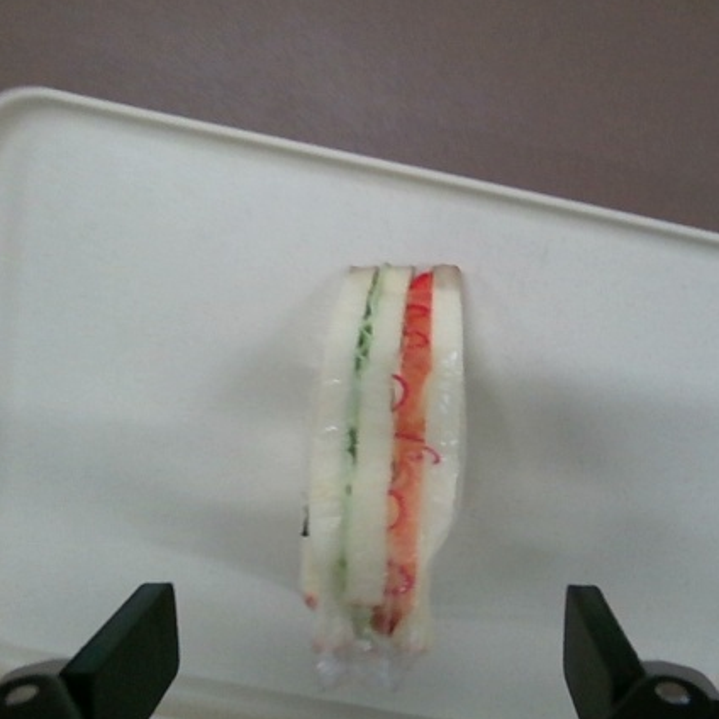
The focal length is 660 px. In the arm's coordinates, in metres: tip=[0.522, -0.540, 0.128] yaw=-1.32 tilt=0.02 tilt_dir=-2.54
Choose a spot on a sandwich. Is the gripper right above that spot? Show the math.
Sandwich: at (387, 479)
Where the gripper would land: (387, 500)
Offset right in the image: about 0.000 m
Offset up in the image: about 0.008 m
Image right, in the arm's axes = (cos(yaw), sin(yaw)) = (cos(-1.32), sin(-1.32)) = (0.248, -0.969)
Image up, in the arm's axes = (-sin(yaw), cos(yaw)) = (0.969, 0.248)
Move = offset right * image right + offset up * image up = 0.000 * (0.248, -0.969) + 0.008 * (0.969, 0.248) = (0.008, 0.002) m
New position = tip + move = (0.522, -0.540) + (0.008, 0.002) = (0.530, -0.538) m
Length of the move = sqrt(0.008^2 + 0.002^2) = 0.008 m
Lined up (within 0.02 m)? 0.008 < 0.02, so yes
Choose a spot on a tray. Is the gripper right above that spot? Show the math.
Tray: at (83, 306)
Where the gripper would land: (387, 500)
Offset right in the image: about -0.129 m
Offset up in the image: about 0.064 m
Image right, in the arm's axes = (cos(yaw), sin(yaw)) = (cos(-1.32), sin(-1.32)) = (0.248, -0.969)
Image up, in the arm's axes = (-sin(yaw), cos(yaw)) = (0.969, 0.248)
Move = offset right * image right + offset up * image up = -0.129 * (0.248, -0.969) + 0.064 * (0.969, 0.248) = (0.030, 0.141) m
New position = tip + move = (0.522, -0.540) + (0.030, 0.141) = (0.552, -0.399) m
Length of the move = sqrt(0.030^2 + 0.141^2) = 0.144 m
Lined up (within 0.02 m)? 0.144 >= 0.02, so no
